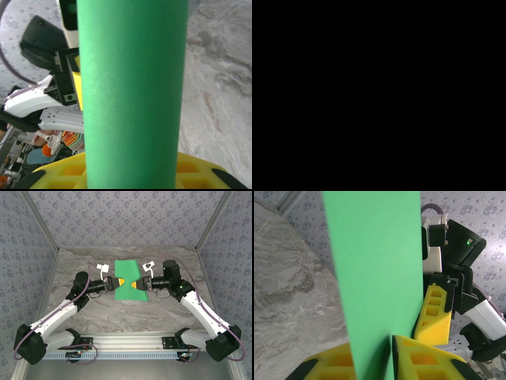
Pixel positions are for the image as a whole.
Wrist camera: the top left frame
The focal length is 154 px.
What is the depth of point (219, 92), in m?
0.391
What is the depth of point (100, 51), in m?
0.048
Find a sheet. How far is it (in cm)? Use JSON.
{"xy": [132, 98], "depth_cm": 4.8}
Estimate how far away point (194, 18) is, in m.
0.611
